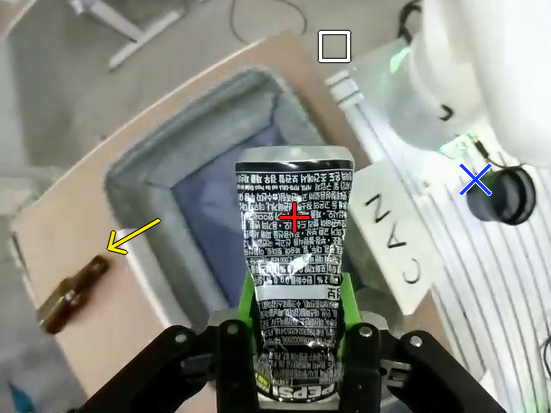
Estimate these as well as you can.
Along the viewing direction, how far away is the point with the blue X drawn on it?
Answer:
Depth: 376 mm.
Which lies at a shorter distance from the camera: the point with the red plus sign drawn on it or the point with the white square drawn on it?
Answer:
The point with the red plus sign drawn on it is closer to the camera.
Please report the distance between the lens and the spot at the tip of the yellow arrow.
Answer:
Estimated at 392 mm.
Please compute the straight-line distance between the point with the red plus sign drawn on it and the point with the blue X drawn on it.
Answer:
My estimate is 369 mm.
